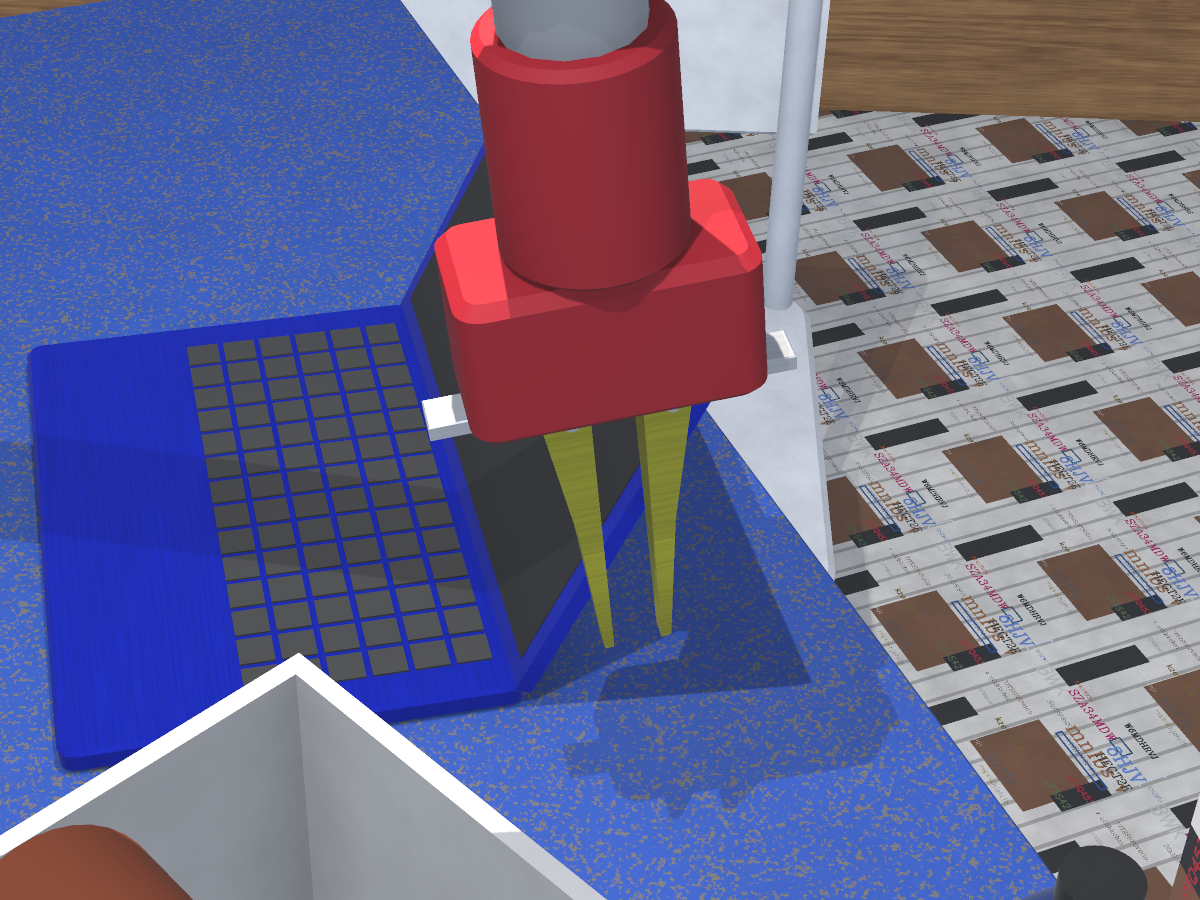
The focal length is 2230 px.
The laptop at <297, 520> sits 42 in from the camera.
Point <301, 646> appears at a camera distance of 40 in.
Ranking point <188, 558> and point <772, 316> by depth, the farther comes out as point <772, 316>.
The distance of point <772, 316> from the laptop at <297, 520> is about 39 in.
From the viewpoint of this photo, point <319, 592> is 41 in away.
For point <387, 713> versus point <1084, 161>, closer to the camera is point <387, 713>.
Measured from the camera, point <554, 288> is 27 in away.
